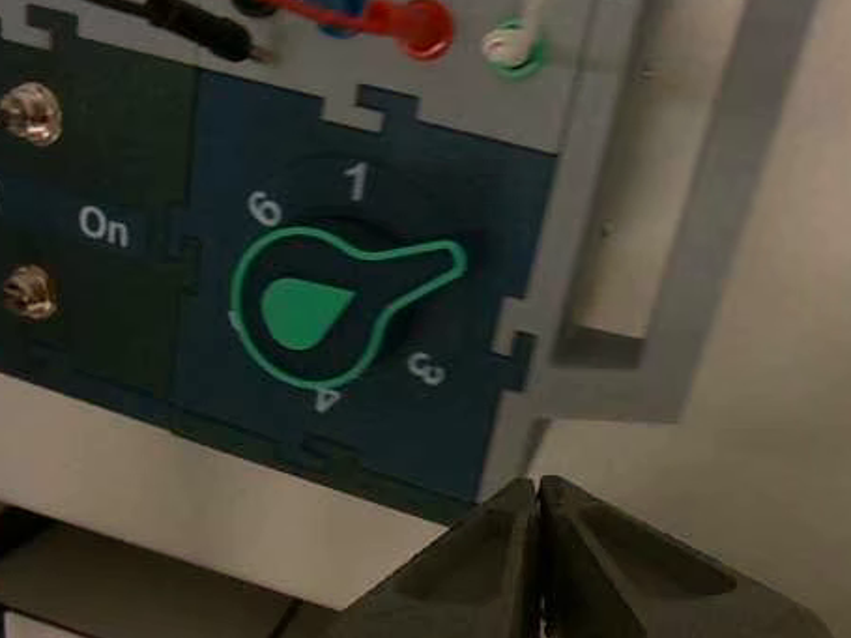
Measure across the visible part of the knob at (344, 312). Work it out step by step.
Physical span ≈ 3.7 cm
Opposite edges: (337, 386), (352, 243)
Span in the image = sqrt((352 - 337)^2 + (386 - 243)^2) = 144 px
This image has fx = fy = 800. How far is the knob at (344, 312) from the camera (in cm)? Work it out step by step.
Distance = focal length * physical span / span in the image = 800 * 3.7 / 144 = 20.6 cm
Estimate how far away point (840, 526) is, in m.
0.294
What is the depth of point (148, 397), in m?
0.245
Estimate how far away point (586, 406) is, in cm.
21.1
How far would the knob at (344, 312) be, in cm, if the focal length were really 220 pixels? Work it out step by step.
Distance = focal length * physical span / span in the image = 220 * 3.7 / 144 = 5.7 cm
